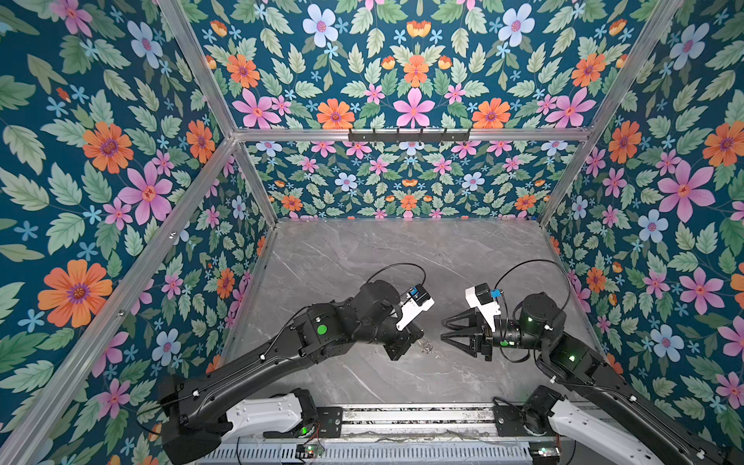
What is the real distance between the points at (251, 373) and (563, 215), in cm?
118.9
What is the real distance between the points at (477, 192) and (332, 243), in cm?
63.0
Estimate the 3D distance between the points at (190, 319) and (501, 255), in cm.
105.8
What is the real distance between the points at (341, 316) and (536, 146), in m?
0.917
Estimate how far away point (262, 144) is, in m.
0.985
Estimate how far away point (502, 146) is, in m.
1.007
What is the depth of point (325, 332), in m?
0.444
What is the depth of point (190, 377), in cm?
41.4
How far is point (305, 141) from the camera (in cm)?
98.3
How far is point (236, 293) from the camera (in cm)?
101.8
